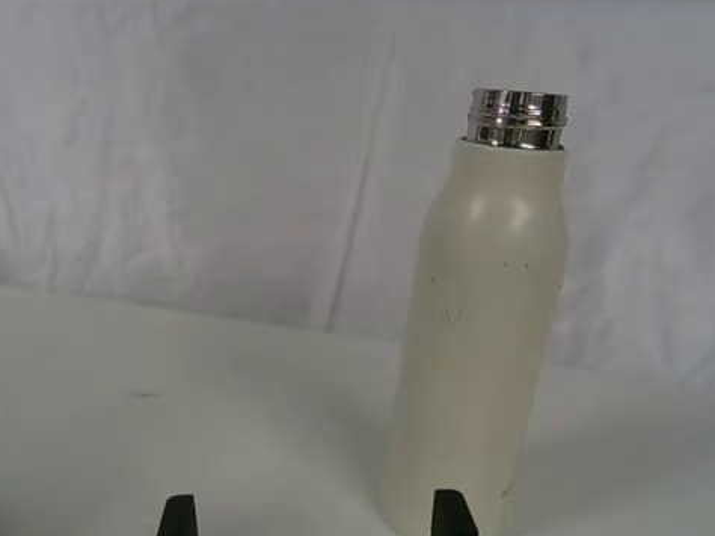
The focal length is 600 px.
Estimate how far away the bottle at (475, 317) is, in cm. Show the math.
Physical size ≈ 6.2 cm
Opposite edges: (410, 307), (548, 330)
Size in pixels = √((548 - 410)² + (330 - 307)²) = 140 px
Distance = focal length × physical size / size in pixels = 600 × 6.2 / 140 = 26.6 cm
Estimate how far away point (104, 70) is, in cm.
58.6
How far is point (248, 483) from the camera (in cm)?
35.5
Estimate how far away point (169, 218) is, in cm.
62.9
